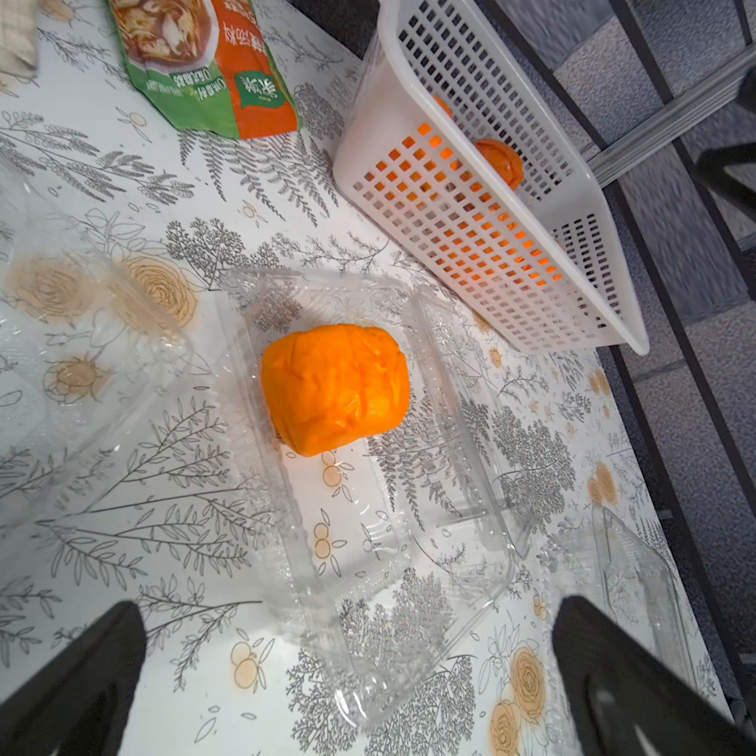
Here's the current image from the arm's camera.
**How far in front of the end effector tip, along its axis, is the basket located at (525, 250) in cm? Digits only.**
26.7

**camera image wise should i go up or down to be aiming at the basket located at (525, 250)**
up

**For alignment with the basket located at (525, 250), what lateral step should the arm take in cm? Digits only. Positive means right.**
+13.8

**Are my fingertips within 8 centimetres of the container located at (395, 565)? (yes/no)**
No.

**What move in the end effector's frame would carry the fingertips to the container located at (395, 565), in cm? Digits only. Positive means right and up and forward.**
[+3.0, -11.6, +11.2]

